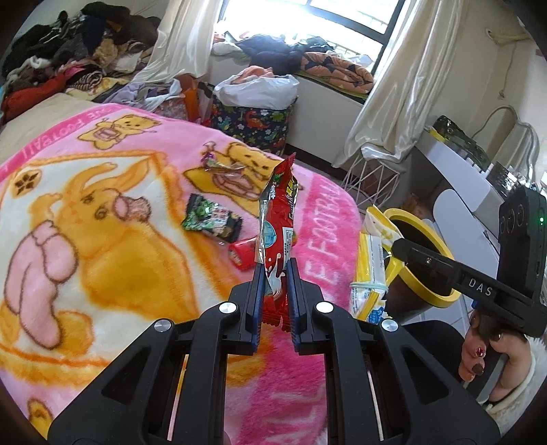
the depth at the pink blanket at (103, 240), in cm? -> The pink blanket at (103, 240) sits about 19.1 centimeters away.
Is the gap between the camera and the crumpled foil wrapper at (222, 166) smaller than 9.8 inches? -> No
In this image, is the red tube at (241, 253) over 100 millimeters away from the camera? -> Yes
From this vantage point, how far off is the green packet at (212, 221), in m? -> Depth: 0.256 meters.
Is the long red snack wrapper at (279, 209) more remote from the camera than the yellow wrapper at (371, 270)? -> No
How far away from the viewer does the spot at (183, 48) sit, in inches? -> Close to 43.5 inches.
